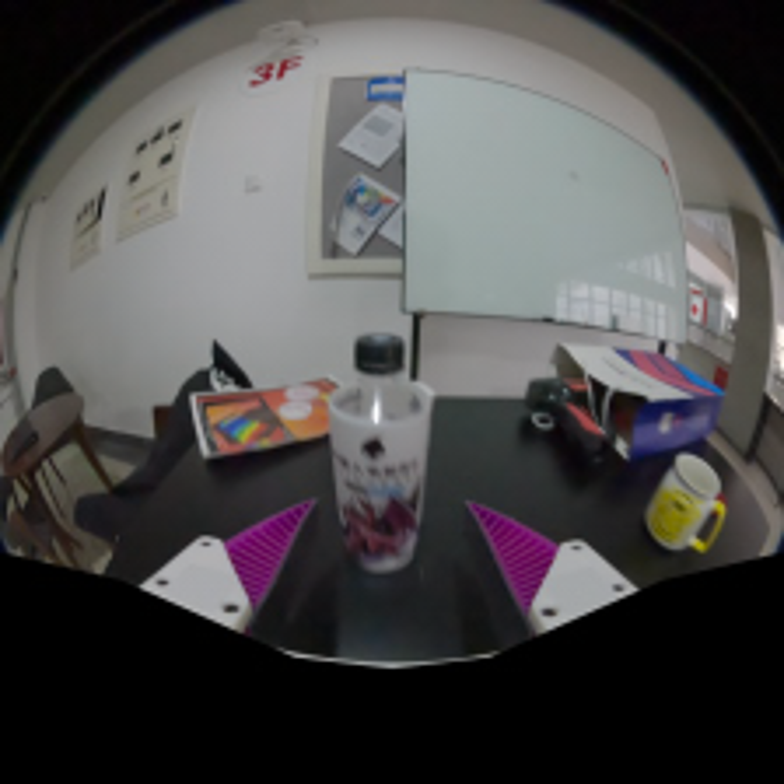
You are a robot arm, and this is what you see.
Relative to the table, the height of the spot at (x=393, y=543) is 4.1 centimeters.
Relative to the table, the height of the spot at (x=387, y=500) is 8.9 centimeters.
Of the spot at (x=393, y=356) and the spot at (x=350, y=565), the spot at (x=393, y=356) is higher.
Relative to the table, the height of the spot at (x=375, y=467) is 11.7 centimeters.
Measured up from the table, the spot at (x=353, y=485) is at 9.8 centimeters.
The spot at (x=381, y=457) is 12.4 centimeters above the table.
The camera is 23.0 centimeters above the table.
